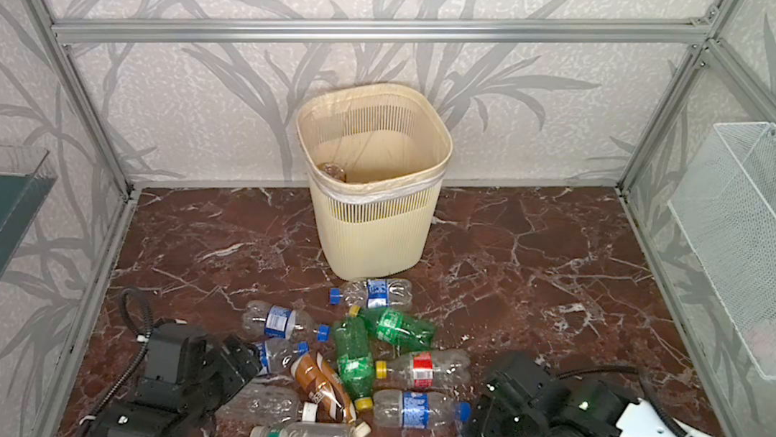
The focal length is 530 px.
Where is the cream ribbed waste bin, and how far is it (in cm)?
(377, 157), 110.5 cm
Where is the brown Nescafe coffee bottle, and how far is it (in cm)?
(315, 369), 88.3 cm
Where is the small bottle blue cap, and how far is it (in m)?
(367, 293), 1.010 m
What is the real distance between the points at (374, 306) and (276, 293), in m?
0.202
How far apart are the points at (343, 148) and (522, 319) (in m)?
0.486
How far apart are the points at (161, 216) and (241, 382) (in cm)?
60.5
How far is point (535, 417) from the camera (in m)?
0.617
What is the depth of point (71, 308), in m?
1.069
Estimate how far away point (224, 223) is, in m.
1.176
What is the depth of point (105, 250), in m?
1.183
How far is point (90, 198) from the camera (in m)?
1.155
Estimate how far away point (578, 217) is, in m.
1.185
